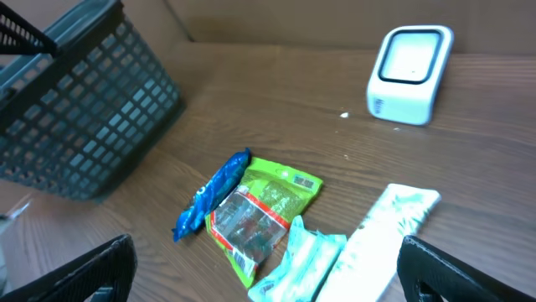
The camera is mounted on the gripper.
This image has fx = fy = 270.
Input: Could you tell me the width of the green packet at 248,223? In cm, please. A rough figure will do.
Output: 11
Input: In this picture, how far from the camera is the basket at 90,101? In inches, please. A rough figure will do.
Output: 21
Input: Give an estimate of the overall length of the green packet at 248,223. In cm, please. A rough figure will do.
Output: 16
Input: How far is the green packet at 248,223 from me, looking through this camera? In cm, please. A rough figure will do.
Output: 39
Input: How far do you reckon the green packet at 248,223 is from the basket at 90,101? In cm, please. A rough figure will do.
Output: 39
